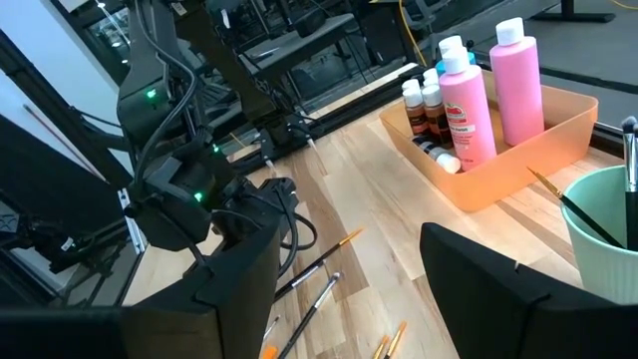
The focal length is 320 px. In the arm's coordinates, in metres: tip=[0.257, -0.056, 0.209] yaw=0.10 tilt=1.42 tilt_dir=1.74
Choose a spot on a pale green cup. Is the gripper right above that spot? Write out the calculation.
Pale green cup: pixel (608, 263)
Spot straight below the gripper: below the picture
Gap right in the picture ≈ 0.117 m
Gap up in the picture ≈ 0.060 m
Picture right, in the arm's axes = (cos(yaw), sin(yaw)) = (cos(0.10), sin(0.10)) = (0.995, 0.100)
Picture up, in the arm's axes = (-sin(yaw), cos(yaw)) = (-0.100, 0.995)
Move = gap right × picture right + gap up × picture up = 0.117 × (0.995, 0.100) + 0.060 × (-0.100, 0.995) = (0.110, 0.071) m
Goal = tip + move = (0.257, -0.056) + (0.110, 0.071) = (0.367, 0.015) m
Length of the move = √(0.110² + 0.071²) = 0.131 m
Lined up (within 0.02 m)? 0.131 ≥ 0.02, so no
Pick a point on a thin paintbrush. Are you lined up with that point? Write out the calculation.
Thin paintbrush: pixel (570, 204)
Spot straight below the gripper: below the picture
Gap right in the picture ≈ 0.119 m
Gap up in the picture ≈ 0.098 m
Picture right, in the arm's axes = (cos(yaw), sin(yaw)) = (cos(0.10), sin(0.10)) = (0.995, 0.100)
Picture up, in the arm's axes = (-sin(yaw), cos(yaw)) = (-0.100, 0.995)
Move = gap right × picture right + gap up × picture up = 0.119 × (0.995, 0.100) + 0.098 × (-0.100, 0.995) = (0.109, 0.109) m
Goal = tip + move = (0.257, -0.056) + (0.109, 0.109) = (0.366, 0.053) m
Length of the move = √(0.109² + 0.109²) = 0.154 m
Lined up (within 0.02 m)? 0.154 ≥ 0.02, so no
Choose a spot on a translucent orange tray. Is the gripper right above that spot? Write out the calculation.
Translucent orange tray: pixel (475, 187)
Spot straight below the gripper: below the picture
Gap right in the picture ≈ 0.092 m
Gap up in the picture ≈ 0.228 m
Picture right, in the arm's axes = (cos(yaw), sin(yaw)) = (cos(0.10), sin(0.10)) = (0.995, 0.100)
Picture up, in the arm's axes = (-sin(yaw), cos(yaw)) = (-0.100, 0.995)
Move = gap right × picture right + gap up × picture up = 0.092 × (0.995, 0.100) + 0.228 × (-0.100, 0.995) = (0.069, 0.236) m
Goal = tip + move = (0.257, -0.056) + (0.069, 0.236) = (0.326, 0.180) m
Length of the move = √(0.069² + 0.236²) = 0.246 m
Lined up (within 0.02 m)? 0.246 ≥ 0.02, so no
